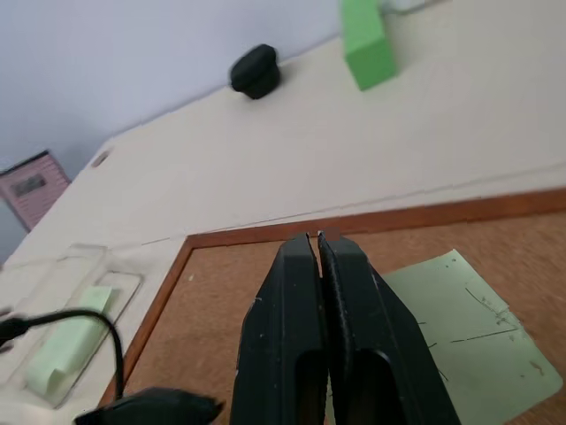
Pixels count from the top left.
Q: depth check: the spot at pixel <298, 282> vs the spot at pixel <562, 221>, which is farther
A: the spot at pixel <562, 221>
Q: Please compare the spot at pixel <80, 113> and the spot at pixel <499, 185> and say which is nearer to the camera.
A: the spot at pixel <499, 185>
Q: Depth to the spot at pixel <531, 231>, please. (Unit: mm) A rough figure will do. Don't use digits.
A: one hundred ninety-three millimetres
